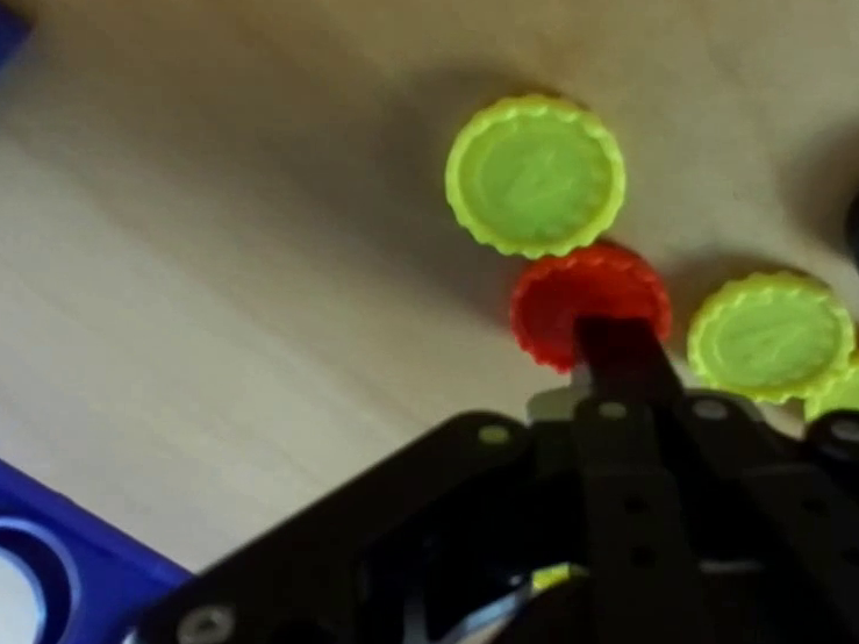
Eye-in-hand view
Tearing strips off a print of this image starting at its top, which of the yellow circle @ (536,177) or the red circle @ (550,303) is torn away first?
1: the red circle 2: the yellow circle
2
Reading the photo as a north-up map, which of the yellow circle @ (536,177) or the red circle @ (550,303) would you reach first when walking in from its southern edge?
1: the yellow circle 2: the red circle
2
